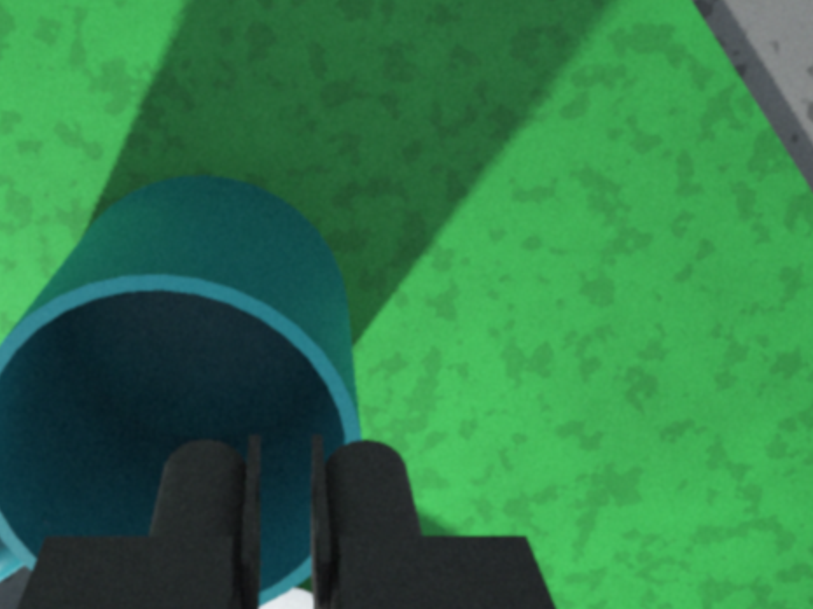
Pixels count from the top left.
**From the fingertips, how would one move along the gripper's axes to arrive at the spot at pixel column 782, row 203 in inches?**
The fingertips need to go 5.1 inches right, 0.7 inches up and 4.6 inches forward.

**how much do i slide the jaws over and up or down so they're lined up on the spot at pixel column 446, row 121
(Unit: inches)**
1.6 inches right and 1.5 inches up.

**remaining end effector advance to the mug in inches?**
Around 4.6 inches to go.

**Estimate the left/right move needed to align the gripper with the mug. (Unit: inches)**
1.4 inches left, more or less.

**If the end effector travels 2.7 inches straight along where it's pointed, does it stop short of the spot at pixel column 446, row 121?**
Yes

